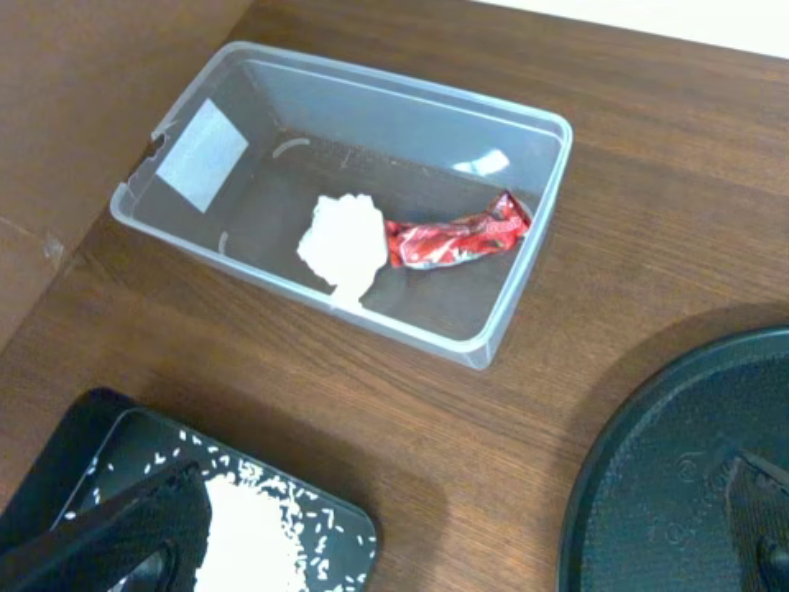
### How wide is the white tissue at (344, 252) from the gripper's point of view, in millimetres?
The white tissue at (344, 252): about 73 mm.

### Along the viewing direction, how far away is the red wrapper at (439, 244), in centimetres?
Roughly 43.2 cm.

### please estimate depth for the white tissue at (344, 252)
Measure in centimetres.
The camera is 44.4 cm from the white tissue at (344, 252).

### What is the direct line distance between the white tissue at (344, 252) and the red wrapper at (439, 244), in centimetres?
~8.1 cm

